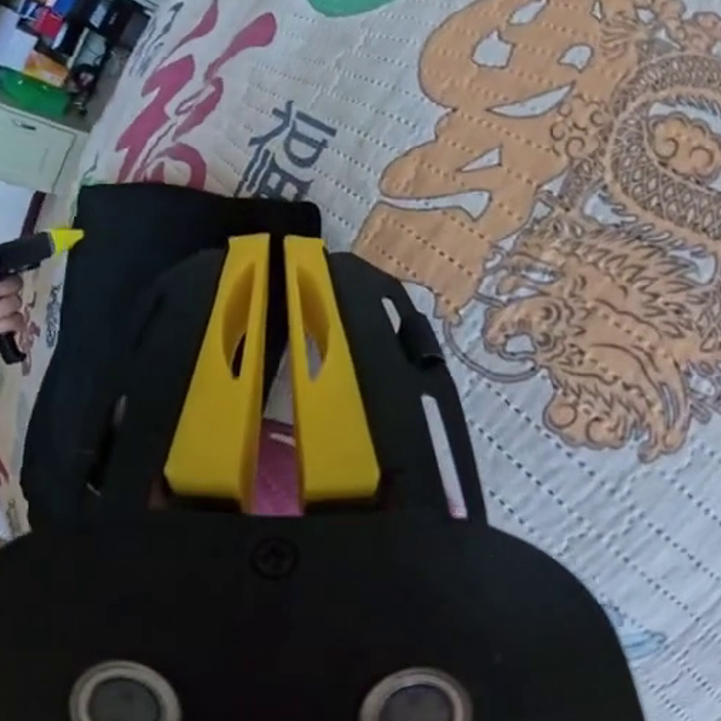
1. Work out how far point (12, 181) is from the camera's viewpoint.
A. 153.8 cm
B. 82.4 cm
A
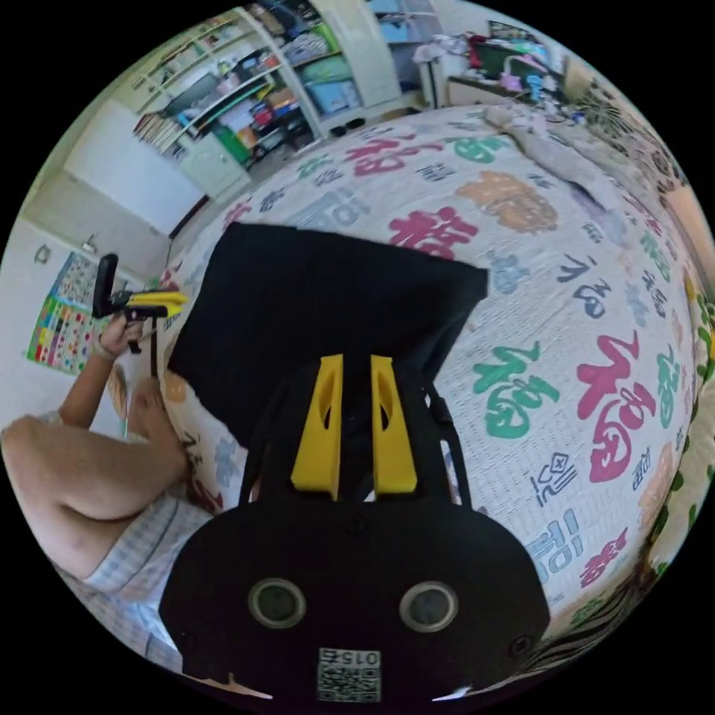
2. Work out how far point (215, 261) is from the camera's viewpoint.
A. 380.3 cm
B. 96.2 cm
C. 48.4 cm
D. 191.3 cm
C
